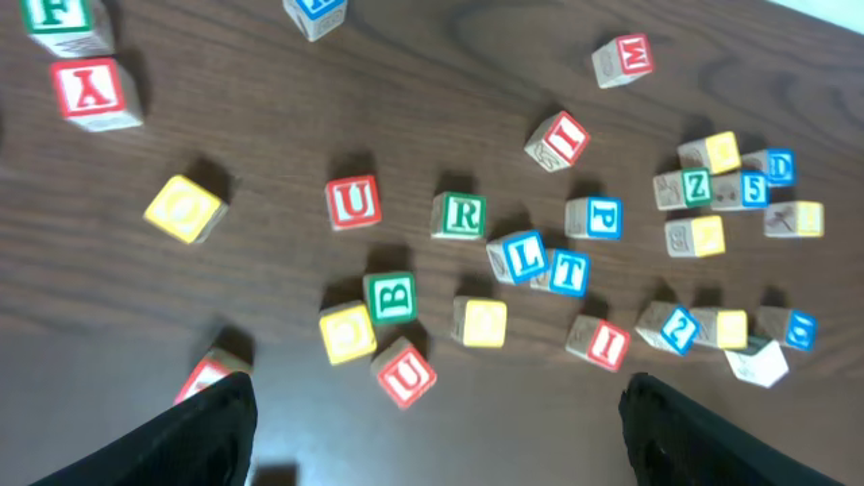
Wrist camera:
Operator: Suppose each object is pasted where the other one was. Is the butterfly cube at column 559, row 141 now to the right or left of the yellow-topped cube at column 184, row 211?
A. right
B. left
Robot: B
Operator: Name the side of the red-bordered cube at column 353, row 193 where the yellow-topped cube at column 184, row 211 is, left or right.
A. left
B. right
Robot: A
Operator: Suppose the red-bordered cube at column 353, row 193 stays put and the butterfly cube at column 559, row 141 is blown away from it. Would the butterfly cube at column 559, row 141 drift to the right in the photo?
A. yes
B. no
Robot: A
